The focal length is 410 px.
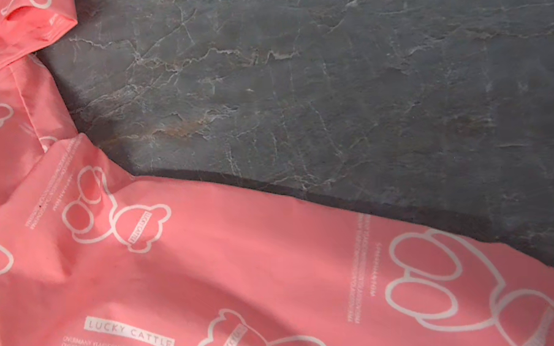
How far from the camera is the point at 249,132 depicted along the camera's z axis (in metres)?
0.231

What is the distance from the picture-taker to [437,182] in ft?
0.724

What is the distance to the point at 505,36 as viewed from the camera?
233 mm

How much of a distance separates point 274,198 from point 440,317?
80mm

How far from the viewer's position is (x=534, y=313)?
0.197 metres

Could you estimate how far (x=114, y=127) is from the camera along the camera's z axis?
0.783 ft

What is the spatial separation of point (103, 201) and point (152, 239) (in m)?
0.033

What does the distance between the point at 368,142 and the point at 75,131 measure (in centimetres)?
16.1

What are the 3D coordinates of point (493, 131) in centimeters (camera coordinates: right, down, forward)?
(9.1, -1.8, 22.4)

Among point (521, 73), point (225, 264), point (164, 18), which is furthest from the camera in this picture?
point (164, 18)

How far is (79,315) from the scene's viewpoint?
183mm

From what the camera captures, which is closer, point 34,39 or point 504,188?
point 504,188

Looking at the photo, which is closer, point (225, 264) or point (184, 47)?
point (225, 264)

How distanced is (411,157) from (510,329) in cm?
7.3

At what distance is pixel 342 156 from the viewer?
22.6 cm

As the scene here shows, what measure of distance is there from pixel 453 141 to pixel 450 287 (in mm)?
64

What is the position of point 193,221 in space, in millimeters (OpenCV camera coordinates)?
(-42, 23, 206)

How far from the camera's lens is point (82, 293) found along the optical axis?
18.8cm

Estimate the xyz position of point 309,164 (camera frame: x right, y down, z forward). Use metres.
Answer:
(0.014, -0.005, 0.226)

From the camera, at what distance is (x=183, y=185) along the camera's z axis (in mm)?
213

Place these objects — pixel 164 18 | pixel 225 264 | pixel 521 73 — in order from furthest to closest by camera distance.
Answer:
1. pixel 164 18
2. pixel 521 73
3. pixel 225 264

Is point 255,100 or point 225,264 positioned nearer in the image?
point 225,264

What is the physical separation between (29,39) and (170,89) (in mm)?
105
